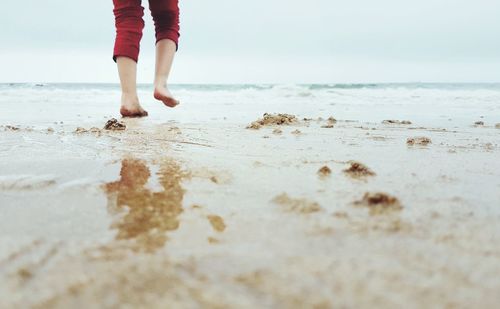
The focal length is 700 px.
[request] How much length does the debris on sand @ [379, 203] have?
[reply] 6.7 centimeters
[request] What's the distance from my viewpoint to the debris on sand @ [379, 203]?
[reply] 97.2 centimeters
